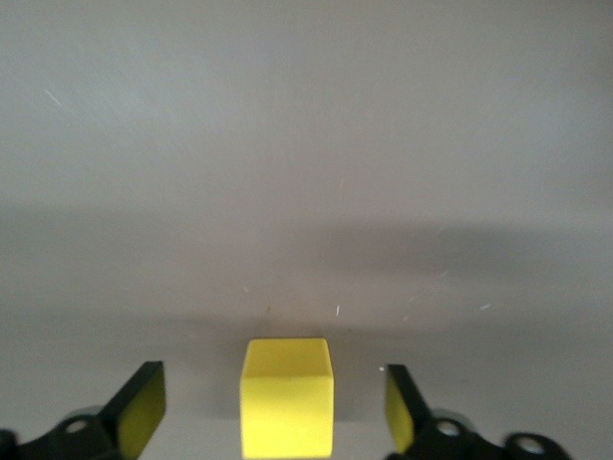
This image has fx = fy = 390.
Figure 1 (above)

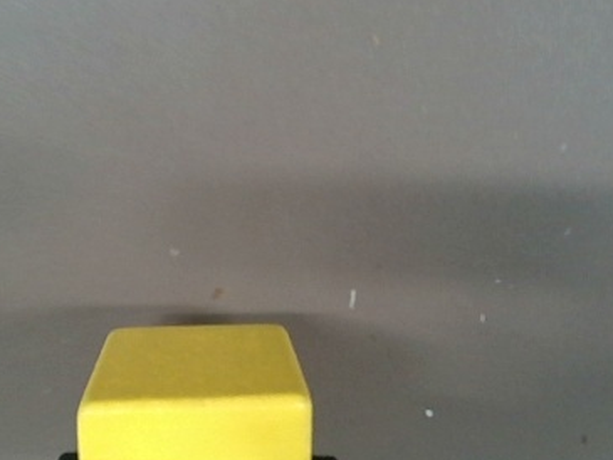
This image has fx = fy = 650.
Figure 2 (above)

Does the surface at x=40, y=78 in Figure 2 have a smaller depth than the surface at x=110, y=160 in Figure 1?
yes
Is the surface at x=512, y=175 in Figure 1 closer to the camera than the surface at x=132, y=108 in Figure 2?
no
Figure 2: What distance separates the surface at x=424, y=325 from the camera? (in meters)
0.215
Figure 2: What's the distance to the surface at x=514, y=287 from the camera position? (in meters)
0.214
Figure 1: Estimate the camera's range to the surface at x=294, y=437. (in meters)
0.200
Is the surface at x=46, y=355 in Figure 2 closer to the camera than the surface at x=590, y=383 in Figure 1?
yes
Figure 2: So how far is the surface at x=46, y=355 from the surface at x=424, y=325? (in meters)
0.124
